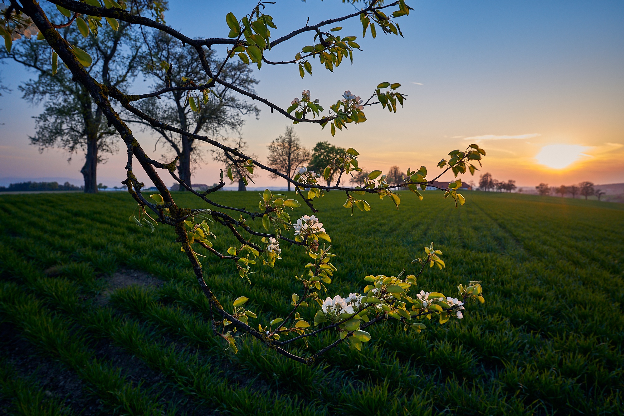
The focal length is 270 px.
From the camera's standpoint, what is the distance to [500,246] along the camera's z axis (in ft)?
32.0

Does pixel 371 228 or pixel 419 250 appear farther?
pixel 371 228

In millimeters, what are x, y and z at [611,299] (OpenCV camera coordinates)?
(5535, 1696, 4910)

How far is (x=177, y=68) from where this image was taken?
2106 cm

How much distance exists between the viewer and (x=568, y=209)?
35.3 m

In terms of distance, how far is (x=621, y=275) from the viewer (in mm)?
6586

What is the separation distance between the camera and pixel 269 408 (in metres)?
2.40

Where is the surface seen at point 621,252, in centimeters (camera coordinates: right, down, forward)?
(1117, 162, 960)

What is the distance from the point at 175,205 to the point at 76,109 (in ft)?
75.3

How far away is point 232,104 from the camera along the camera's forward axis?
76.0 ft

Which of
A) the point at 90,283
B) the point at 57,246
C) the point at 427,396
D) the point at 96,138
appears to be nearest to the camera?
the point at 427,396

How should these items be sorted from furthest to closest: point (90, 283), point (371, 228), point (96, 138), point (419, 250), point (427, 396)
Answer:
point (96, 138)
point (371, 228)
point (419, 250)
point (90, 283)
point (427, 396)

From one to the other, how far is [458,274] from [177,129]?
5.83 m

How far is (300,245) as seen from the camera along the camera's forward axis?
4.92 ft

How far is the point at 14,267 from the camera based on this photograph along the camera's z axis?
4.65 metres

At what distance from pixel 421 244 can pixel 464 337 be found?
5166 millimetres

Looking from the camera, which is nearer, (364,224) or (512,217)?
(364,224)

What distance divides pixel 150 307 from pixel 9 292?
87.1 inches

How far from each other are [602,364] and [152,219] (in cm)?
463

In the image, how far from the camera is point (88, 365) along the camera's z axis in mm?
2750

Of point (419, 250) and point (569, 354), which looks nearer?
point (569, 354)

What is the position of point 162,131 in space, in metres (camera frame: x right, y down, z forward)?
(-10.61, -5.41, 18.88)

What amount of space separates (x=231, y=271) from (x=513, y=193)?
9586 cm
